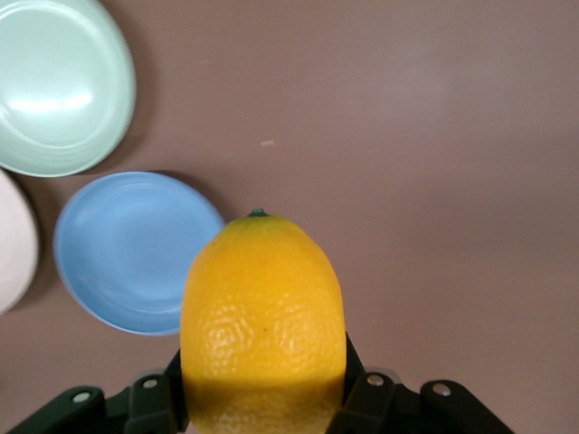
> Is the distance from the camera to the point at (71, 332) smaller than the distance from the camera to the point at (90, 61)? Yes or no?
no
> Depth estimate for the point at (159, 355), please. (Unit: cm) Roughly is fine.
It's roughly 46 cm from the lens.
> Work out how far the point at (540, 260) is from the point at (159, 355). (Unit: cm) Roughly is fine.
My estimate is 50 cm.
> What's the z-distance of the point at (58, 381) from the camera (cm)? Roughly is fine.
That's 47 cm.
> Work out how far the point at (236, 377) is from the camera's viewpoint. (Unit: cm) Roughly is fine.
About 10 cm from the camera.
